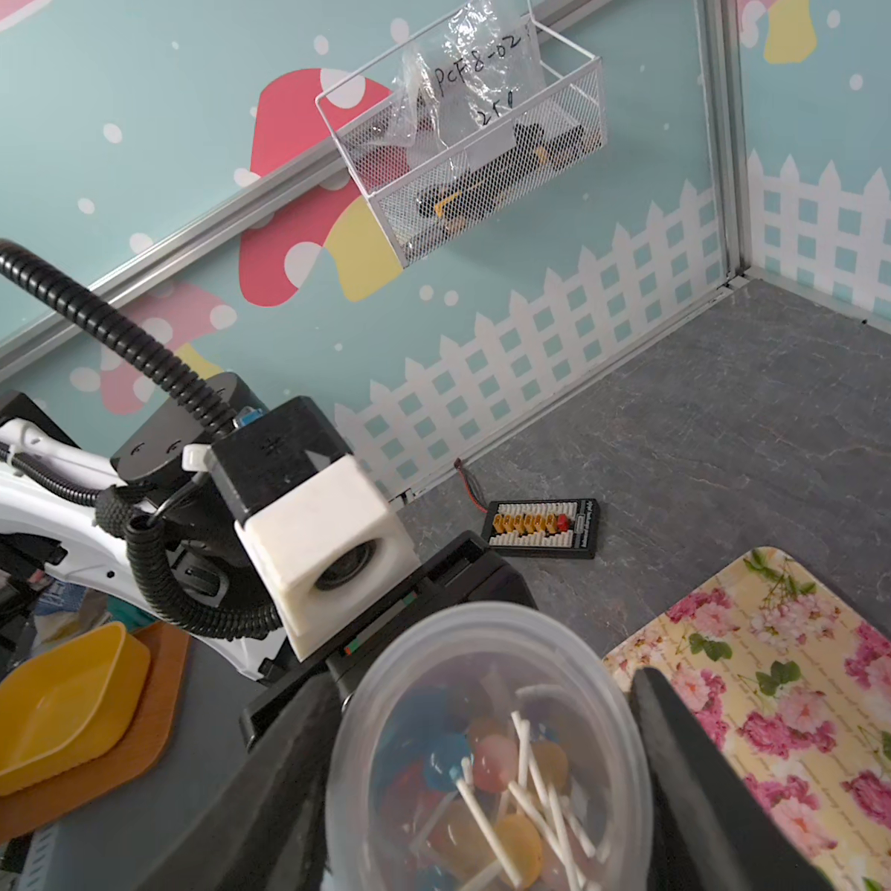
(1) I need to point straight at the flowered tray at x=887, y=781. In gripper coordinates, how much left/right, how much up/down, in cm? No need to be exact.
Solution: right by 29 cm; down by 28 cm
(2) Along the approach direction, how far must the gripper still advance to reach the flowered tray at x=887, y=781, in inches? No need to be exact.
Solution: 6 in
